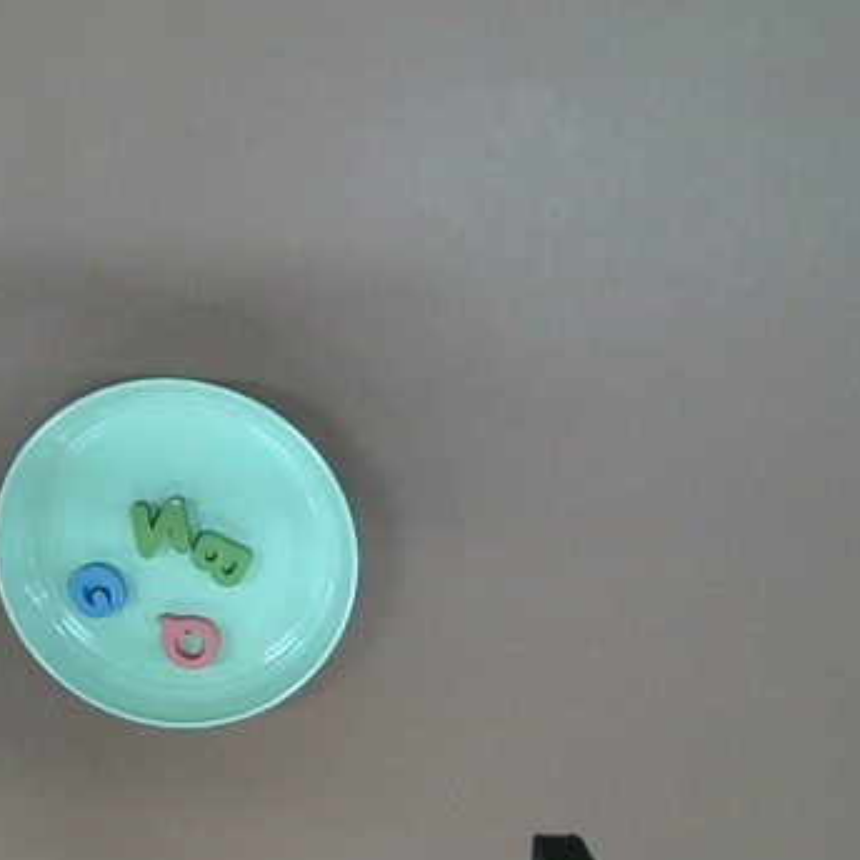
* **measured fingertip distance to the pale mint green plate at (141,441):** 38 cm
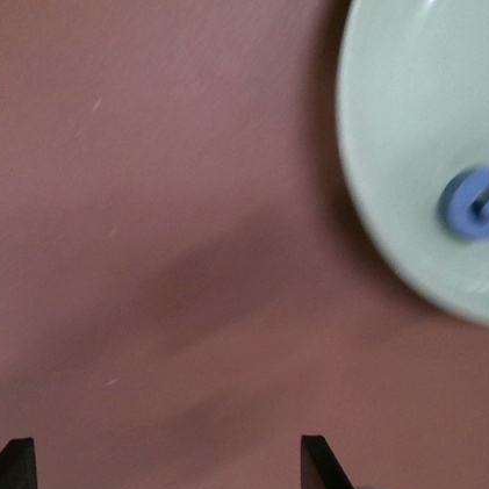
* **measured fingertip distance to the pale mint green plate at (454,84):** 18 cm
